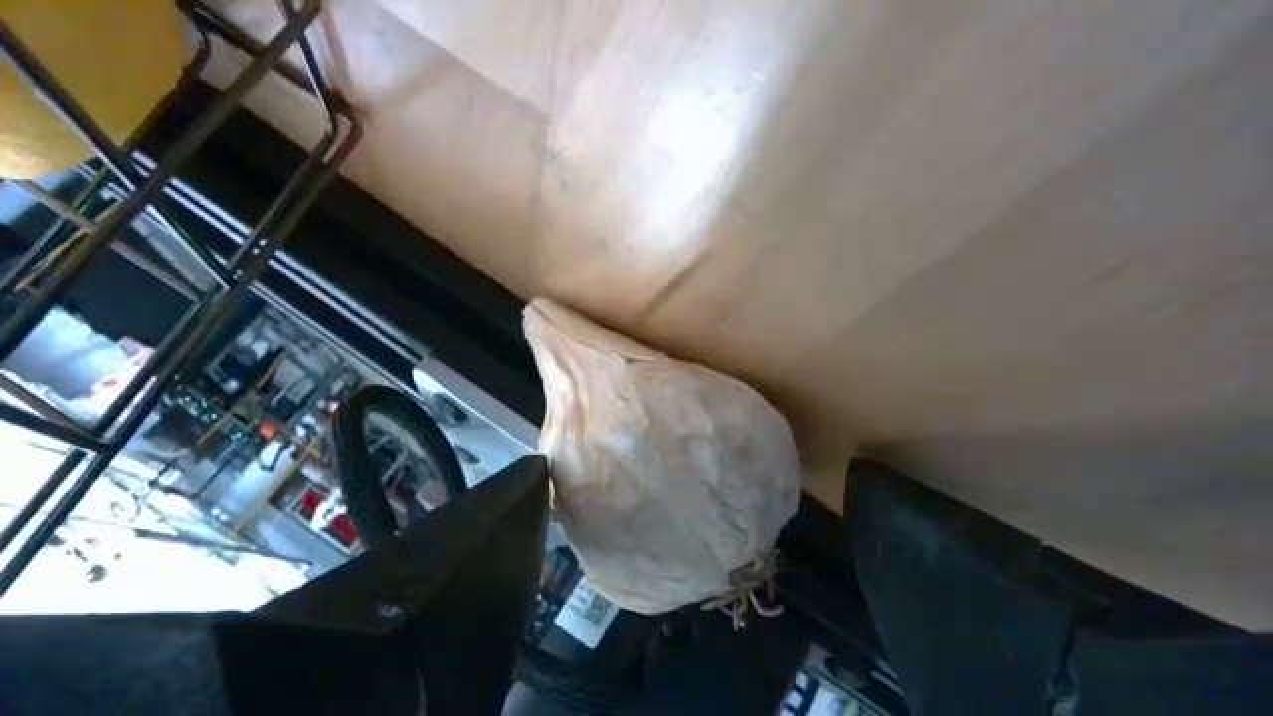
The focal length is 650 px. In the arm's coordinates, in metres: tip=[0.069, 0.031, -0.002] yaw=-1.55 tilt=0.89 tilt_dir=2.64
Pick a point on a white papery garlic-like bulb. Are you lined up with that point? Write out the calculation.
White papery garlic-like bulb: pixel (667, 478)
Going straight down, the gripper lands at: (746, 401)
Error right in the picture ≈ -0.003 m
Error up in the picture ≈ 0.016 m, after correcting for the viewing angle (in raw pixels, the point is below the landing spot)
Picture right, in the arm's axes = (cos(yaw), sin(yaw)) = (cos(-1.55), sin(-1.55)) = (0.021, -1.000)
Picture up, in the arm's axes = (-sin(yaw), cos(yaw)) = (1.000, 0.021)
Move = error right × picture right + error up × picture up = -0.003 × (0.021, -1.000) + 0.016 × (1.000, 0.021) = (0.016, 0.003) m
Goal = tip + move = (0.069, 0.031) + (0.016, 0.003) = (0.085, 0.034) m
Distance to move = √(0.016² + 0.003²) = 0.016 m
Lined up (within 0.02 m)? 0.016 < 0.02, so yes
